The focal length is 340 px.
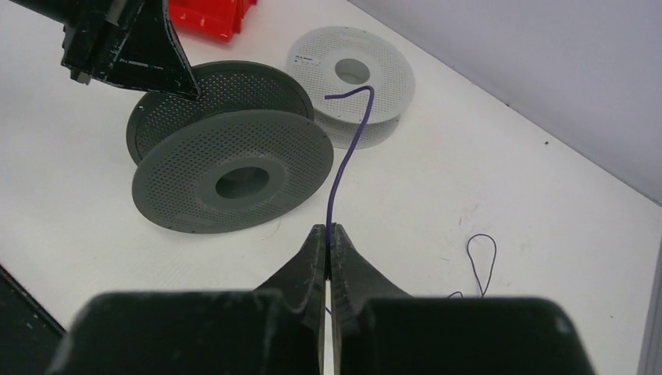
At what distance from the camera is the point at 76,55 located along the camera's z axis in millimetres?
210

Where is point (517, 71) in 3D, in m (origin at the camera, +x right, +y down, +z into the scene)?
(0.335, -0.215, 0.604)

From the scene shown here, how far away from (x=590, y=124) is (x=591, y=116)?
16 millimetres

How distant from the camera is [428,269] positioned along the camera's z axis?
17.82 inches

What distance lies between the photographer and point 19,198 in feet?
1.314

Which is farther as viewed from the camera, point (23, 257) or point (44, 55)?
point (44, 55)

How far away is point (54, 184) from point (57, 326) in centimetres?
17.2

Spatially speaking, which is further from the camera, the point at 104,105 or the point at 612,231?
the point at 612,231

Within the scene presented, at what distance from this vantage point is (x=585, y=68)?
21.17 inches

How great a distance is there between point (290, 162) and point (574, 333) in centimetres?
30.5

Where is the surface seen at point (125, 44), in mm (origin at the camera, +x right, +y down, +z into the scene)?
(-141, -100, 228)

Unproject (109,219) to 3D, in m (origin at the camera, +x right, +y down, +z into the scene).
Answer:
(-0.271, 0.035, 0.408)

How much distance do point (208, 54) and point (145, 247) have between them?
1.095ft

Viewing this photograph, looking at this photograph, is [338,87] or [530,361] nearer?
[530,361]

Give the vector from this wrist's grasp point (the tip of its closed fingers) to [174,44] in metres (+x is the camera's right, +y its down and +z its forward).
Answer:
(-0.115, -0.125, 0.098)

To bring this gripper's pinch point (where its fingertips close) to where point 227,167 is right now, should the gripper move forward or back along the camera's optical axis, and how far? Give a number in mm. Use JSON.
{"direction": "forward", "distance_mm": 150}

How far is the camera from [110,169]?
0.437 meters

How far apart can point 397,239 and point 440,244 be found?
0.208 ft

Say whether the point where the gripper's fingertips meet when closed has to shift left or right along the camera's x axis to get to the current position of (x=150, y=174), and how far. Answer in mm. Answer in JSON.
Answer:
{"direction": "left", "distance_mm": 147}

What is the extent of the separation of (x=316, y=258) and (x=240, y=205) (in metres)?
0.274

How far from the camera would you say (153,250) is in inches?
15.77

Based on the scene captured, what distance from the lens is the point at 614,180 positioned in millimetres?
596

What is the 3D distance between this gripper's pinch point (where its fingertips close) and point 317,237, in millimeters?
27

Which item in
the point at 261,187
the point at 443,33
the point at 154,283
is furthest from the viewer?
the point at 443,33

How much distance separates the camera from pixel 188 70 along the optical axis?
0.888 feet

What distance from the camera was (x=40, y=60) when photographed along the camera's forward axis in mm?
494

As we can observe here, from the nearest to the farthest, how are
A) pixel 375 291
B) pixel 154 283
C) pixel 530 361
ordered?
pixel 530 361
pixel 375 291
pixel 154 283
